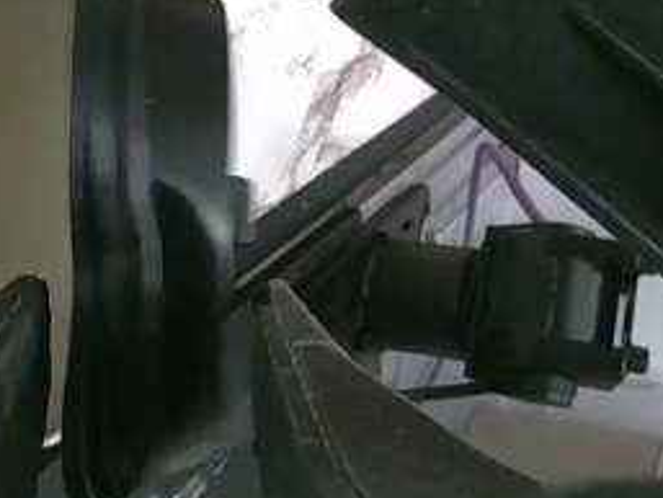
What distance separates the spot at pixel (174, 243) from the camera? Approximately 5.6 inches
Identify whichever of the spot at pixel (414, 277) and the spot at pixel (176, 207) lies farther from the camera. The spot at pixel (414, 277)
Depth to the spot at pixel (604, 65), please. Approximately 6.7 inches
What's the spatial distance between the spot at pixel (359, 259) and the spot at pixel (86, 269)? Approximately 16.9 inches
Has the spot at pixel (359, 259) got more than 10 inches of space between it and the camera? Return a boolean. True
